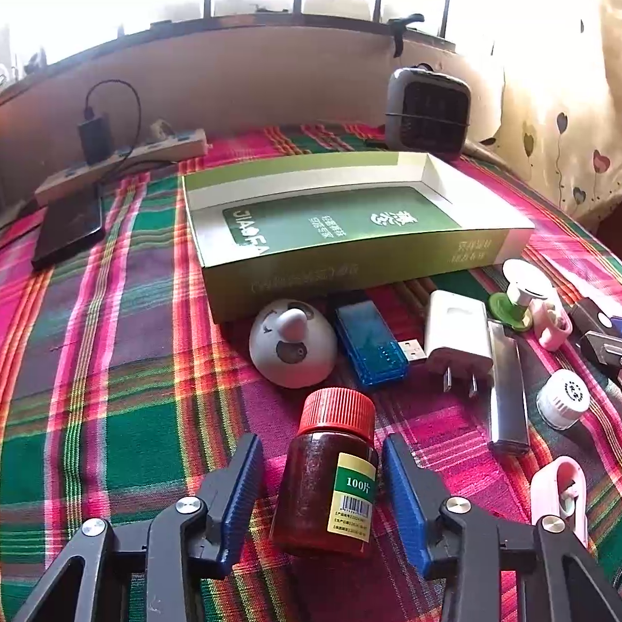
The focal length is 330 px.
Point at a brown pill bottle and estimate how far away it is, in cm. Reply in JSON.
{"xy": [327, 481], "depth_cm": 9.3}
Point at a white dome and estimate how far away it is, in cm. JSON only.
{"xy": [292, 344], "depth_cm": 13.6}
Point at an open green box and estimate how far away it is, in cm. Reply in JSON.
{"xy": [343, 229], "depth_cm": 22.4}
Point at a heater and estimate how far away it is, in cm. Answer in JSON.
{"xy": [428, 108], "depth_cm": 31.7}
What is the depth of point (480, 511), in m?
0.071
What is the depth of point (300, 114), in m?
0.441
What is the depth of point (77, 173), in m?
0.293
